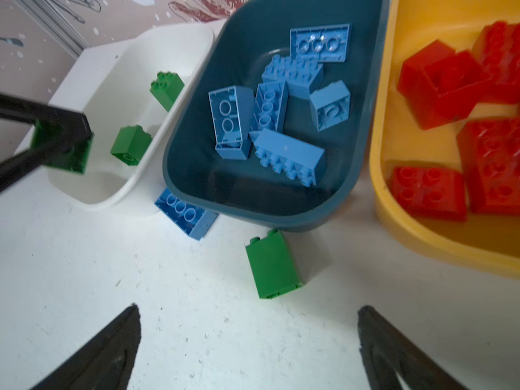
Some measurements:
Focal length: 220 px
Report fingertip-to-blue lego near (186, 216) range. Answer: 0.143 meters
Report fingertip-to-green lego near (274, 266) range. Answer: 0.072 meters
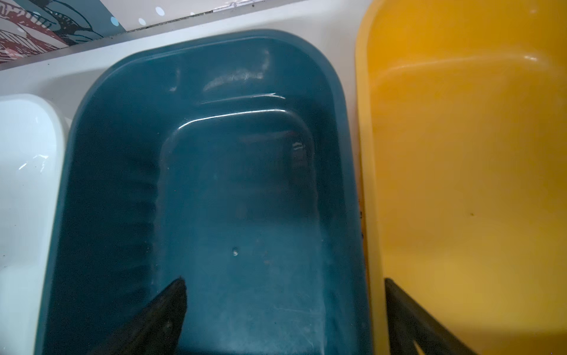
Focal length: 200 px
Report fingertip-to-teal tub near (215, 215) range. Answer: 0.089 meters
